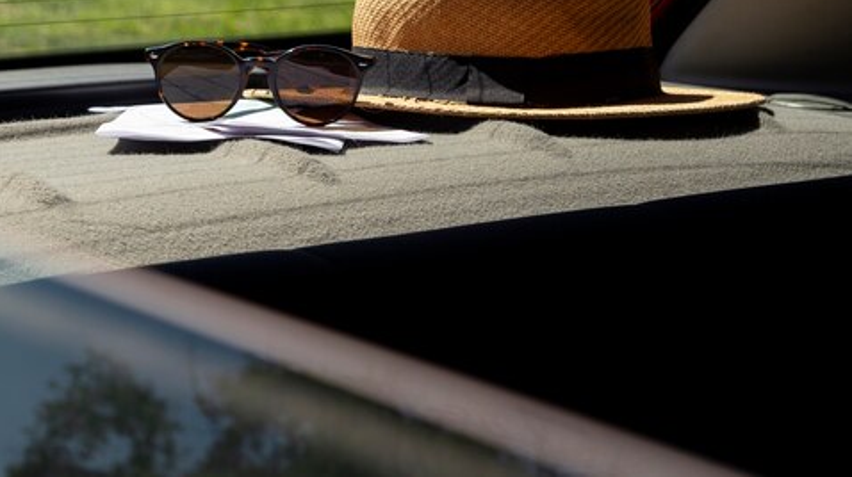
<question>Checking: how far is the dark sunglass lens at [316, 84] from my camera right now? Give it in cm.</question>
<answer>141.5 centimetres.</answer>
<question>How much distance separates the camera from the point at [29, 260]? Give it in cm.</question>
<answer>109.5 centimetres.</answer>
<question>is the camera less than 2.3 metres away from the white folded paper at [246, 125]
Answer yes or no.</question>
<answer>Yes.</answer>
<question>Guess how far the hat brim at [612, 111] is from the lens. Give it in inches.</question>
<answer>55.9 inches.</answer>
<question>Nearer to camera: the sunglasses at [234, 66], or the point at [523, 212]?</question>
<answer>The point at [523, 212].</answer>
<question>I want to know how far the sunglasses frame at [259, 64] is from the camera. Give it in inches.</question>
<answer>56.6 inches.</answer>
